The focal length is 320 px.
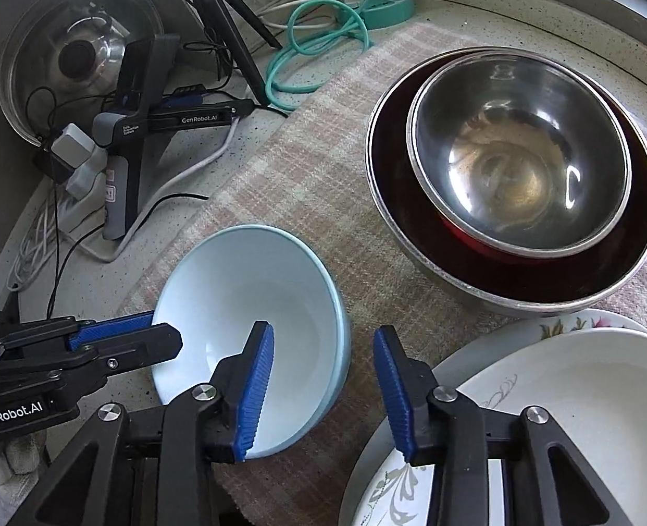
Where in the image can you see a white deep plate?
[604,415]

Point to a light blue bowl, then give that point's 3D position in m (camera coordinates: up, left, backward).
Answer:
[255, 306], at (-0.023, 0.036, -0.166)

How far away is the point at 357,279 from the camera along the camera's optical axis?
189mm

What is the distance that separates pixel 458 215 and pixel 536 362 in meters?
0.069

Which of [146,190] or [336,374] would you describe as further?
[146,190]

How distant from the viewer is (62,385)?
0.272 feet

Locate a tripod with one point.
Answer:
(224, 14)

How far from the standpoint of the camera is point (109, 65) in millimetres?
350

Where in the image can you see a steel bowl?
[516, 171]

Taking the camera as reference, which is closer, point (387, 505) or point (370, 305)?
point (387, 505)

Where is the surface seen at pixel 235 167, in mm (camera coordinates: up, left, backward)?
(94, 87, -301)

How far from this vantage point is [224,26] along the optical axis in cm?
25.9

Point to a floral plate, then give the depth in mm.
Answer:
(396, 520), 103 mm

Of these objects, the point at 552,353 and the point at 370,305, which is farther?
the point at 370,305

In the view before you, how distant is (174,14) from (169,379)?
499 mm

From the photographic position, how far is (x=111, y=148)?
0.835 feet

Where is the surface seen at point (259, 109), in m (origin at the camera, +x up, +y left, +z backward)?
(0.173, 0.072, -0.328)

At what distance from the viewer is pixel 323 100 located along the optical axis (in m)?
0.247

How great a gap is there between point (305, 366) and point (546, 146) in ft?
0.548

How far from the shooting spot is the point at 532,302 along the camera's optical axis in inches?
3.63

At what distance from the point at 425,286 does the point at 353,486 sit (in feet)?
0.366

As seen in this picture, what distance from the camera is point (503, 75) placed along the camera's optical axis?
0.128 meters
